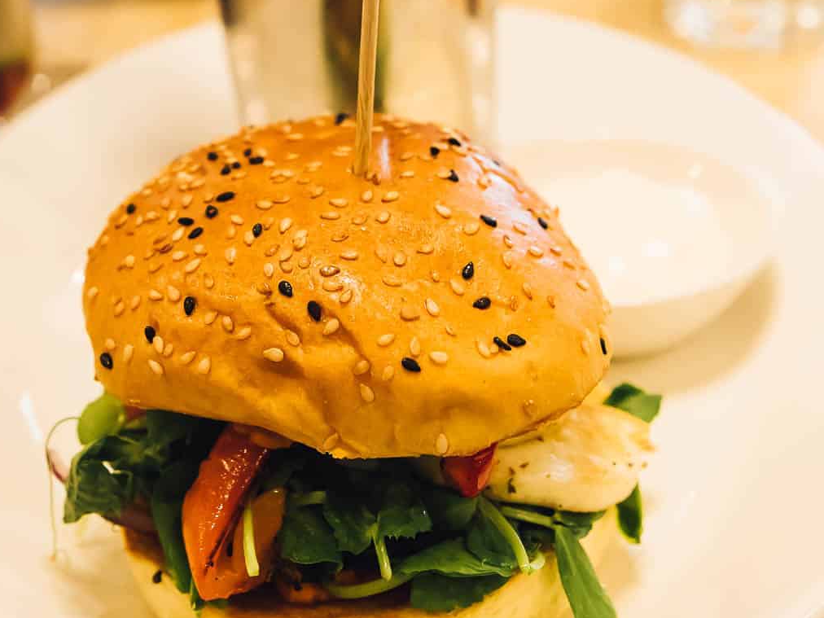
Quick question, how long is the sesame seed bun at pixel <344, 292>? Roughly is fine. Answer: 109 millimeters
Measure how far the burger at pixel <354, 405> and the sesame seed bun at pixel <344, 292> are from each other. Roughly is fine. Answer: 24 millimeters
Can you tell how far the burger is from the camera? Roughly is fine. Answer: 400 millimeters
